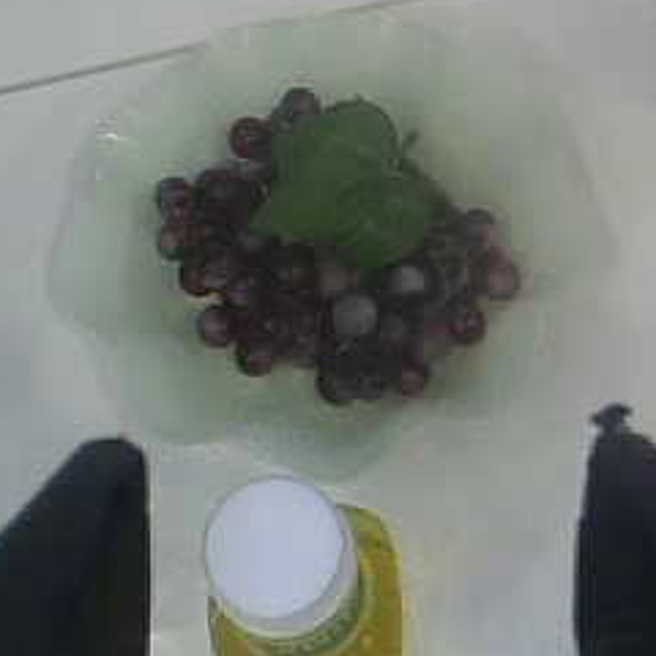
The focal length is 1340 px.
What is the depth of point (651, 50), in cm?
65.7
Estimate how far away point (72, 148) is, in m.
0.66
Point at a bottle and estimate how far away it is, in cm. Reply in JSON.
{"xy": [310, 621], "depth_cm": 35.5}
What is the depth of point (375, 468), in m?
0.57
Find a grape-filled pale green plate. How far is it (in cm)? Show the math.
Location: (485, 113)
Opposite edges: (89, 338), (569, 134)
Apparent size = sqrt((569 - 89)**2 + (338 - 134)**2) = 522 px
True size ~ 23.3 cm
Distance from the camera = focal length * true size / apparent size = 1340 * 23.3 / 522 = 59.8 cm
